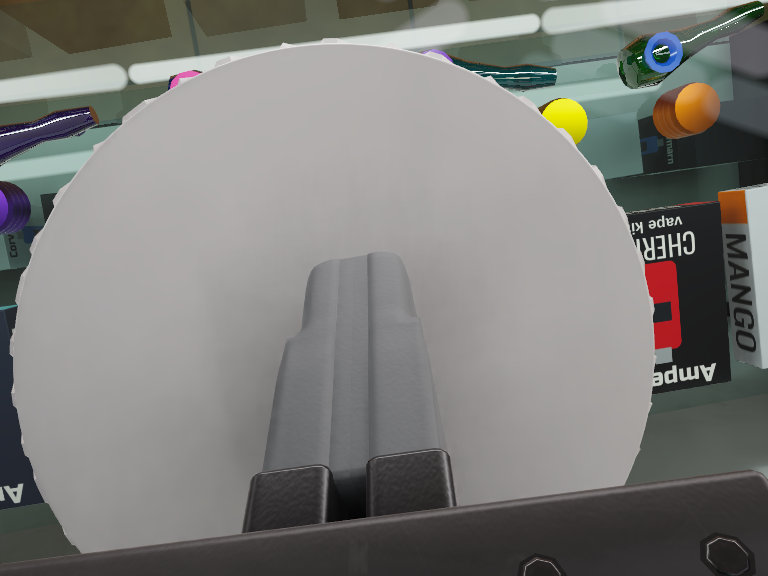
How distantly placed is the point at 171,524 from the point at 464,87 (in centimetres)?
14.2

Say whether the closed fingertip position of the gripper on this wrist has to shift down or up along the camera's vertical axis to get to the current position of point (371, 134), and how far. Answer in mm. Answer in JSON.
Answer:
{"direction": "up", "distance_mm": 48}

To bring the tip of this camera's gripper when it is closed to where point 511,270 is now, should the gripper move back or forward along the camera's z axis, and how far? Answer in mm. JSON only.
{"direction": "forward", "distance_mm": 28}

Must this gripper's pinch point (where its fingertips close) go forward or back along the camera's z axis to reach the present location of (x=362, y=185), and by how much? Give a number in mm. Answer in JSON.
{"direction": "forward", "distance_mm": 21}

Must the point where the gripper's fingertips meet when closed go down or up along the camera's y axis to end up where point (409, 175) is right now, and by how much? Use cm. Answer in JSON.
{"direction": "up", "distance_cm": 3.8}

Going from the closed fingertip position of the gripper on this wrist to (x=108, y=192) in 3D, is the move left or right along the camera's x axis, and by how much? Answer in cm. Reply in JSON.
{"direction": "left", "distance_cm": 6.7}

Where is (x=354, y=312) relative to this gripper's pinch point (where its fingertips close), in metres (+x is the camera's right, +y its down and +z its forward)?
(-0.003, -0.003, -0.026)

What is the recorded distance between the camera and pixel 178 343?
153 millimetres

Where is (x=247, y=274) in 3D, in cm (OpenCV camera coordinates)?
(-3.6, -0.4, 15.2)

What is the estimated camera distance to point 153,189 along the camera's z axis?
0.148 meters

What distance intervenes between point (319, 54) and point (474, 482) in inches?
4.90

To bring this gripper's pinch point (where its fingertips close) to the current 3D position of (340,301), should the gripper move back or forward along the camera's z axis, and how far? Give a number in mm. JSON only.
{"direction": "back", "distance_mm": 23}

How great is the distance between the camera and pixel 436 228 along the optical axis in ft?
0.510

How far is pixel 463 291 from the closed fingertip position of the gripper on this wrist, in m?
0.037

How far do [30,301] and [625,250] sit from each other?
0.160m

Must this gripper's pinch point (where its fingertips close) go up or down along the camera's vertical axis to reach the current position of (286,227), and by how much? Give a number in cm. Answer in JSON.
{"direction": "up", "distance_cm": 2.4}

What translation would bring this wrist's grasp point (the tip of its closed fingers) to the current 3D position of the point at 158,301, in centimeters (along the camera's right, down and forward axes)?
(-5.6, -0.4, 2.0)

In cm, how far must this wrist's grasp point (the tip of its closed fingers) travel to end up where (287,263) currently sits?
3.5

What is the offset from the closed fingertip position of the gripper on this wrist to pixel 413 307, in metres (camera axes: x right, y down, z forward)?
(0.009, -0.004, -0.017)

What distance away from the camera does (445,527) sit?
6.3cm
